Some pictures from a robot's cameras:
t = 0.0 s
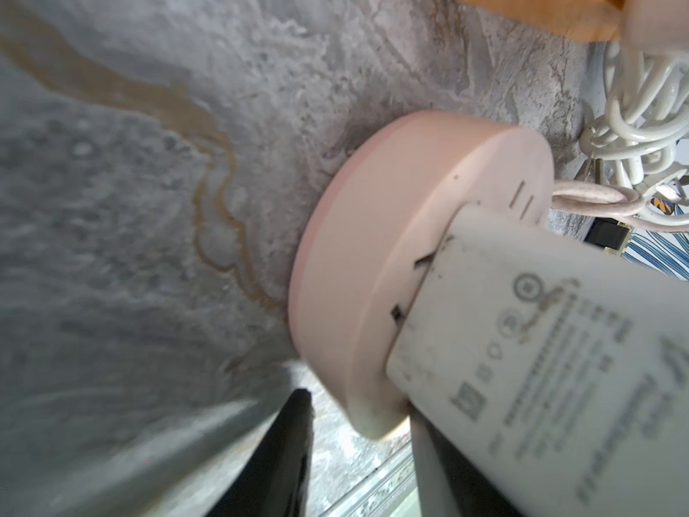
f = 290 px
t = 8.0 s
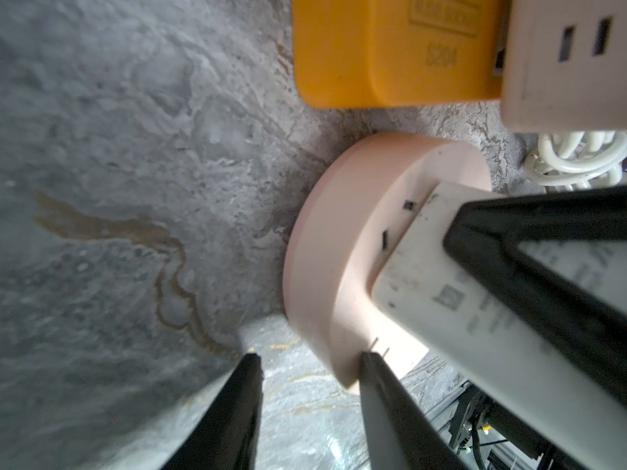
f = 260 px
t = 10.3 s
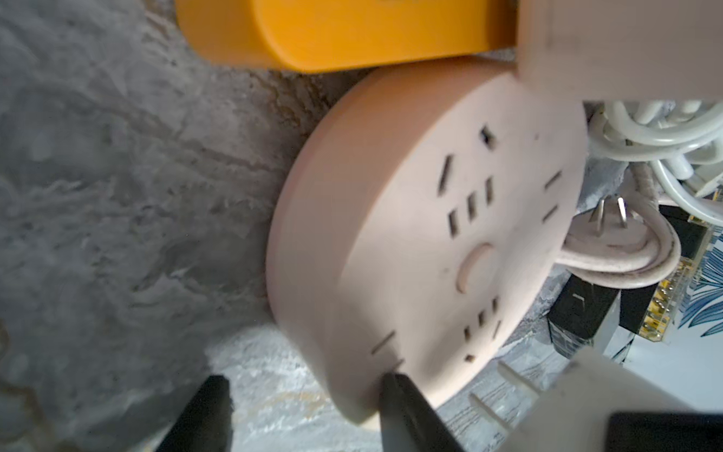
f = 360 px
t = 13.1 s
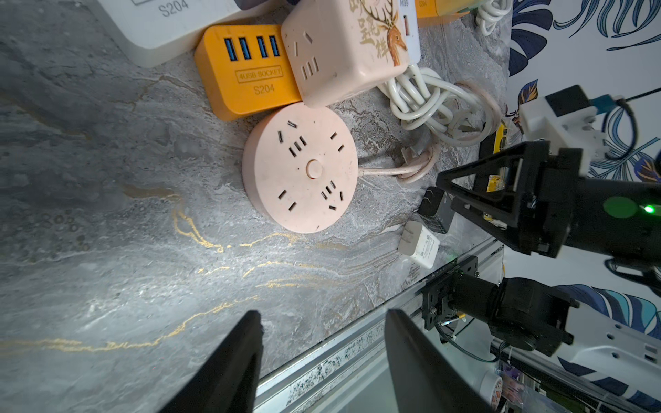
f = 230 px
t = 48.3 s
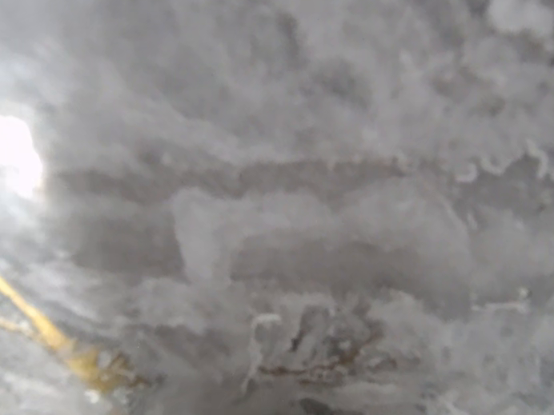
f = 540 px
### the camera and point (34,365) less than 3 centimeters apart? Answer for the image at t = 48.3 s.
nope

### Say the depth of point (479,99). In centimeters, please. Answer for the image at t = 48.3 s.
6.1 centimeters

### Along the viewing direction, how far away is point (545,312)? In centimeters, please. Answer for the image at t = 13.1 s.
30.8 centimeters

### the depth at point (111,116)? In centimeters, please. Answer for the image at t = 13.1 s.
13.4 centimeters

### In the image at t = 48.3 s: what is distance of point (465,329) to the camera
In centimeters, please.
7.8 centimeters

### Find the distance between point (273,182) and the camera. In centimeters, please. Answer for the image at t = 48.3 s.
6.4 centimeters

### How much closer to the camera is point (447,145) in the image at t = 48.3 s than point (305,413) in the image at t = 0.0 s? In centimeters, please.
2.4 centimeters

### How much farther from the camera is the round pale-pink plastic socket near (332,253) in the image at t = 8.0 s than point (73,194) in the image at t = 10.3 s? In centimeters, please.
2.3 centimeters

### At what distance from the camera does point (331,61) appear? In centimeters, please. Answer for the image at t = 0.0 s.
6.2 centimeters

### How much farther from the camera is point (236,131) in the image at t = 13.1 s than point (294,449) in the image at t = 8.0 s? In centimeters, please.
3.7 centimeters

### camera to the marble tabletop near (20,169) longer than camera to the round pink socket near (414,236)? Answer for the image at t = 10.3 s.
nope

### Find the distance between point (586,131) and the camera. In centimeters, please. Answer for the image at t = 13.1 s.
22.6 centimeters

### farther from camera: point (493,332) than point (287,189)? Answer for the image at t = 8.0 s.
nope

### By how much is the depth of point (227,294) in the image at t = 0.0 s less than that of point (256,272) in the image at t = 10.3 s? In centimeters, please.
2.3 centimeters

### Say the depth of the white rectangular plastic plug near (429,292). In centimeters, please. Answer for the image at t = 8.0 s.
7.7 centimeters

